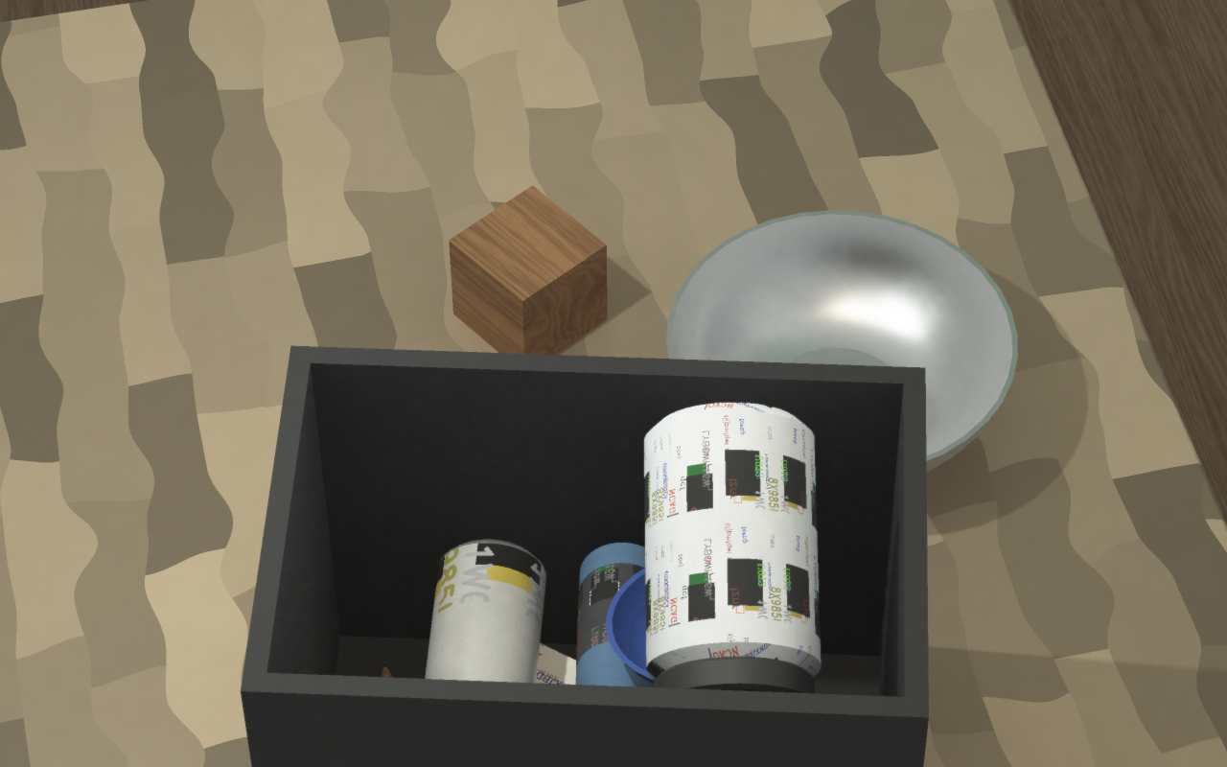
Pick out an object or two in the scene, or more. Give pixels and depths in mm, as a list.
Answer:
- bowl (856, 311): 1944 mm
- jar (731, 550): 1553 mm

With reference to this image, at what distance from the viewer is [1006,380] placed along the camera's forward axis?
1.857m

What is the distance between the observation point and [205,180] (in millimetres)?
2028

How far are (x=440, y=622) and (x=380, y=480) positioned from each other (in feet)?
0.274

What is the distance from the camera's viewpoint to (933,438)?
1.884 m

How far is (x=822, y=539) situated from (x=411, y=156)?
435mm

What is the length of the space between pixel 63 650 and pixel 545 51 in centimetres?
50.5

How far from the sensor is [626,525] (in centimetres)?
172.9

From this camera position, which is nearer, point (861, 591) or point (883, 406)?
point (883, 406)

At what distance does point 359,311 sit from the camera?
6.435ft

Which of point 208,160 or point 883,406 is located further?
point 208,160

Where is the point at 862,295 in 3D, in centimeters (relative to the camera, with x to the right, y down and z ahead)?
(13.9, -4.9, 194.4)

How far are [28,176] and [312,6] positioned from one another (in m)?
0.212

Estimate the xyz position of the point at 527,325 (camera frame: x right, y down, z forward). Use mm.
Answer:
(-47, -32, 1901)

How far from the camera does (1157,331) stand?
3.124 m

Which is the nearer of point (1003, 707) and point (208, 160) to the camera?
point (1003, 707)

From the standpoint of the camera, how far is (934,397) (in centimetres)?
190.9

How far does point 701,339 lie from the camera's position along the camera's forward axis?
1.909m
